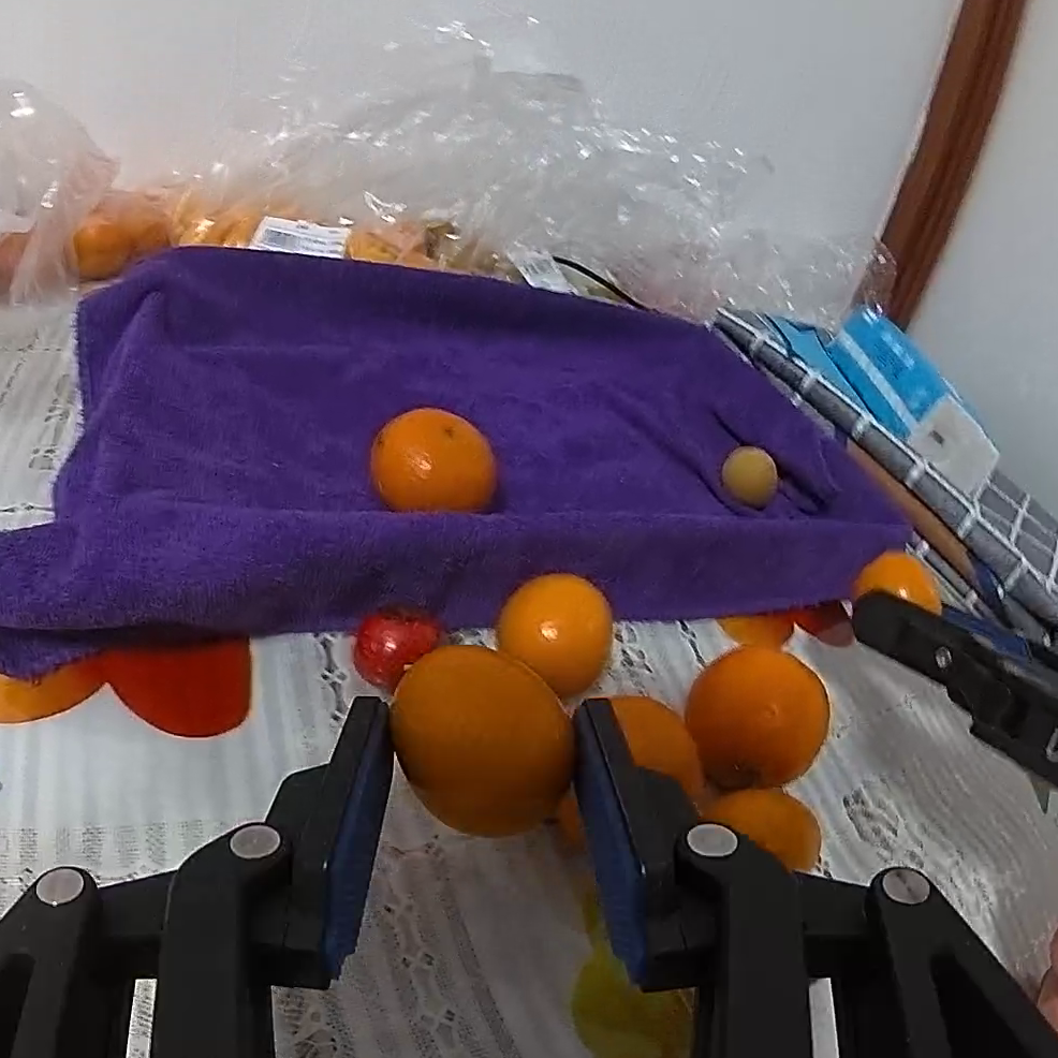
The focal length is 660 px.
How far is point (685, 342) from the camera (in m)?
0.396
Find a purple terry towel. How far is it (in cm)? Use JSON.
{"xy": [237, 377], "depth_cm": 24.2}
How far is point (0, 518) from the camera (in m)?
0.172
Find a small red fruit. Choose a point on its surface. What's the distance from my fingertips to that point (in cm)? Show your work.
Where the fingertips would meet: at (480, 719), depth ≈ 13.1 cm
Small red fruit: at (393, 638), depth ≈ 16.4 cm
Forward = object depth − fingertip depth = 16.4 − 13.1 = 3.3 cm
Right of the fingertips ≈ -2.2 cm
Down from the fingertips ≈ -1.2 cm
Distance = √(forward² + right² + down²) = √(3.3² + (-2.2)² + (-1.2)²) = 4.1 cm
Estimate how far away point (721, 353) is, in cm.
38.7
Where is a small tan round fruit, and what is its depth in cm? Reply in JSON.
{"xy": [750, 474], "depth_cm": 28.3}
